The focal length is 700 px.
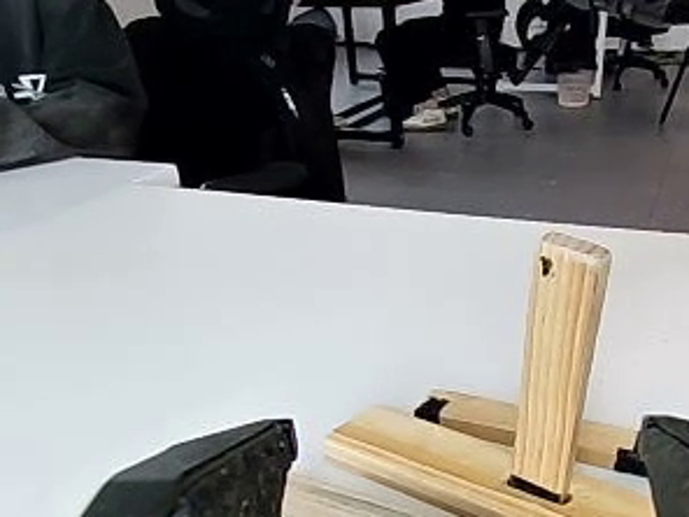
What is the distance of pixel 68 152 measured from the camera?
0.962 meters

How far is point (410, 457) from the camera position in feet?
1.044

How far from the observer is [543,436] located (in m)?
0.275

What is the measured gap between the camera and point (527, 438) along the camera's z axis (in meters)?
0.281

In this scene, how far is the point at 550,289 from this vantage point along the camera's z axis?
0.830ft

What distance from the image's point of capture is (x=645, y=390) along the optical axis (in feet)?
1.242

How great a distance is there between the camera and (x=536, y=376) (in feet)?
0.882

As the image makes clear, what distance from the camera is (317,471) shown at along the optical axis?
344 millimetres

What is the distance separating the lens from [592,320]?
0.831 feet
